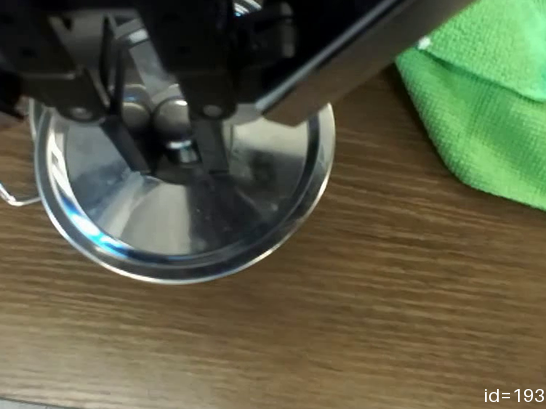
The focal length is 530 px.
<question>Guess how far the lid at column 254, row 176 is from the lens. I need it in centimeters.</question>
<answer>I'd estimate 19.3 centimeters.</answer>
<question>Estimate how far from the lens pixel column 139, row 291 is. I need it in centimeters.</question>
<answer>20.9 centimeters from the camera.</answer>
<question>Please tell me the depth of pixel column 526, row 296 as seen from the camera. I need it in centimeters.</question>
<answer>21.8 centimeters or so.</answer>
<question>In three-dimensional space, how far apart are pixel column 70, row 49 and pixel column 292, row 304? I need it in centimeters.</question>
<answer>It's about 13.8 centimeters.</answer>
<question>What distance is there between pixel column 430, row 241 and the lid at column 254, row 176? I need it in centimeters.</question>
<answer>About 8.1 centimeters, straight-line.</answer>
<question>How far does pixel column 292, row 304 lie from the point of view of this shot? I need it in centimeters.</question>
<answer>The camera is 21.2 centimeters from pixel column 292, row 304.</answer>
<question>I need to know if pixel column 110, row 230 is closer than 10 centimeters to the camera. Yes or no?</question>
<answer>no</answer>
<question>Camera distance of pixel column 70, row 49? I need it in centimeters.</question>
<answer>Estimated at 10.3 centimeters.</answer>
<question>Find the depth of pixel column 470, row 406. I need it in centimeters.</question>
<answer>It's about 20.7 centimeters away.</answer>
